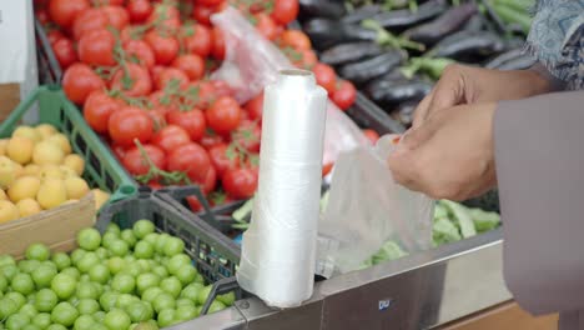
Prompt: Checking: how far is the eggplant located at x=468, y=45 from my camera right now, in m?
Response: roughly 2.139 m

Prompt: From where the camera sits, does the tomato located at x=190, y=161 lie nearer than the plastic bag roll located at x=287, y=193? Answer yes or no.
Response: no

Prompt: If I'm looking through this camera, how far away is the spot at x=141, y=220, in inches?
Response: roughly 55.1 in

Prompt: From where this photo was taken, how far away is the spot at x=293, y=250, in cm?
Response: roughly 111.6 cm

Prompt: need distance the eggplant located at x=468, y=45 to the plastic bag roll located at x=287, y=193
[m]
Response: roughly 1.145 m

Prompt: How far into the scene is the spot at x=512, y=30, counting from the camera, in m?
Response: roughly 2.279 m

